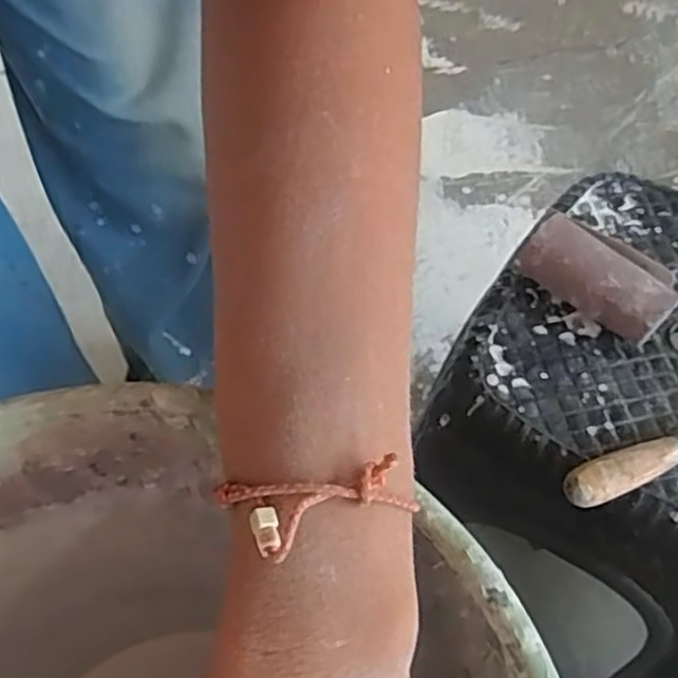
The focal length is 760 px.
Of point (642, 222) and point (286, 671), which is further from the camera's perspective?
point (642, 222)

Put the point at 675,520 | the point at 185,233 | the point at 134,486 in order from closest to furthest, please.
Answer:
the point at 134,486 < the point at 675,520 < the point at 185,233

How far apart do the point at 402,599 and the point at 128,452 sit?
0.125 meters

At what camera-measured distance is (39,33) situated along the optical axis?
568 millimetres

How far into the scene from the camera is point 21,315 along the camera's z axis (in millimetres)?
715

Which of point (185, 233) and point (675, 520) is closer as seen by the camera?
point (675, 520)

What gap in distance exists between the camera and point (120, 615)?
35.3cm

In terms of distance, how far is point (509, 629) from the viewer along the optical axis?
221 millimetres

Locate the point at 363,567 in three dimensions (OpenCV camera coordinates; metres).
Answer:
(0.007, 0.064, 0.206)

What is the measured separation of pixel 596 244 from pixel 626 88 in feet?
2.999

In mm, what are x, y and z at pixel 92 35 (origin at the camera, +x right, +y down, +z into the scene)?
(-176, -214, 573)

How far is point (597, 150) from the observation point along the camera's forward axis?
122.0 cm

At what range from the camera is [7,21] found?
56.7 cm

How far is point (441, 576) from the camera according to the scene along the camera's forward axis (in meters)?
0.243

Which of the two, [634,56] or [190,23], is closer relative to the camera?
[190,23]

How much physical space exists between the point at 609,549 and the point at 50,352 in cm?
55.3

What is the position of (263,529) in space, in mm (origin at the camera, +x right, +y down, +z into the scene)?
(-20, 52, 203)

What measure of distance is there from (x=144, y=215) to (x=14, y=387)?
0.659 ft

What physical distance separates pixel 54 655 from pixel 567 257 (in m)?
0.389

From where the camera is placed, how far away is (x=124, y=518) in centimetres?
31.2

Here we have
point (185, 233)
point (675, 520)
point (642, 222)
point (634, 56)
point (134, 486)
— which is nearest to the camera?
point (134, 486)

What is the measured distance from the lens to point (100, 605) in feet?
1.128

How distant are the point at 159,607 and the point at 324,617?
19.1 cm
